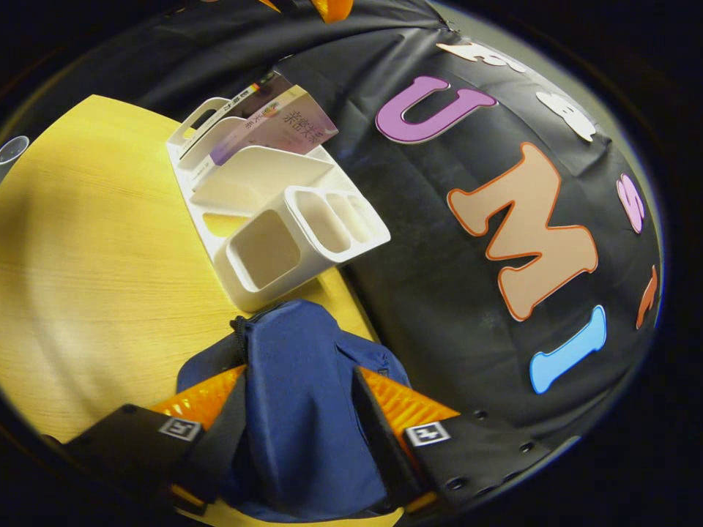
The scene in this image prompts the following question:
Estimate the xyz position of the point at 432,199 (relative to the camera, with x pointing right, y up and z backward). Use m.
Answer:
(0.203, 0.176, -0.533)

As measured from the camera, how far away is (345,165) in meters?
0.659

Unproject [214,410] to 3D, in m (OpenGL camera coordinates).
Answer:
(-0.057, -0.074, -0.071)

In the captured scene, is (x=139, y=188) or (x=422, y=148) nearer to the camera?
(x=139, y=188)

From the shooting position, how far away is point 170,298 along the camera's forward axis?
177 millimetres

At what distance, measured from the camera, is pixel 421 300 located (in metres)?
0.553

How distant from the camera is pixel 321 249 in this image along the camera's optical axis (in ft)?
0.720

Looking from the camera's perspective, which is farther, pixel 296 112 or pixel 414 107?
pixel 414 107

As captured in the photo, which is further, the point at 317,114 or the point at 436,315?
the point at 436,315

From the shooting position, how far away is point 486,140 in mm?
437

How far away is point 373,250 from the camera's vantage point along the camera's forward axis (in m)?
0.617

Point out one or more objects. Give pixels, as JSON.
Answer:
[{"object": "grey cup", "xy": [9, 150]}, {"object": "yellow wooden table", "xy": [86, 241]}, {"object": "schoolbag", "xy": [299, 410]}, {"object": "rack", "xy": [284, 182]}]

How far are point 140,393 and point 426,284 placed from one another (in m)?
0.568

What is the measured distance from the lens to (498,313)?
1.507ft

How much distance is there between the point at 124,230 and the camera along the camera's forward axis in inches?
6.11

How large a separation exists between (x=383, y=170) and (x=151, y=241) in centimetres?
57.4

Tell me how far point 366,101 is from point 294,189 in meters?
0.673

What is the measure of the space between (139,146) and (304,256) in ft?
1.151
